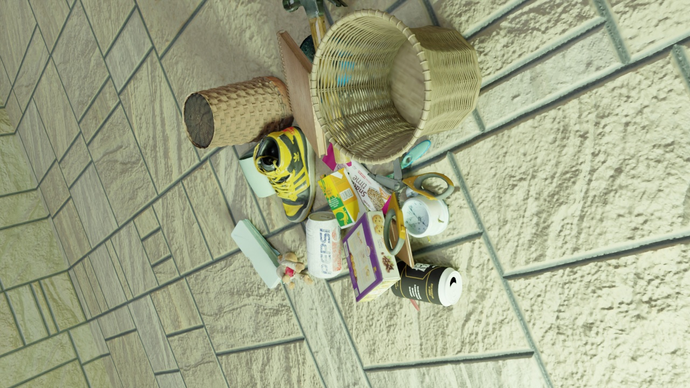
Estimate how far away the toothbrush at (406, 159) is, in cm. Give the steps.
Edges: (389, 178), (429, 140)
Real span across the view ≈ 10.6 cm
Span in pixels = √((429 - 389)² + (178 - 140)²) = 55 px
Focal length ≈ 490 px
Depth = focal length · real span / span in pixels = 490 · 10.6 / 55 = 94.4 cm
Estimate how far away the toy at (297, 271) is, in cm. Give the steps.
Edges: (291, 251), (308, 284)
Real span across the view ≈ 9.2 cm
Span in pixels = √((308 - 291)² + (284 - 251)²) = 37 px
Depth = focal length · real span / span in pixels = 490 · 9.2 / 37 = 121.8 cm
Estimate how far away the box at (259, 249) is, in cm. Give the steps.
Edges: (237, 223), (280, 282)
Real span across the view ≈ 19.5 cm
Span in pixels = √((280 - 237)² + (282 - 223)²) = 73 px
Depth = focal length · real span / span in pixels = 490 · 19.5 / 73 = 130.9 cm
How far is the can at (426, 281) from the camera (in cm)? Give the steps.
Edges: (391, 286), (459, 299)
Real span across the view ≈ 13.2 cm
Span in pixels = √((459 - 391)² + (299 - 286)²) = 69 px
Depth = focal length · real span / span in pixels = 490 · 13.2 / 69 = 93.7 cm
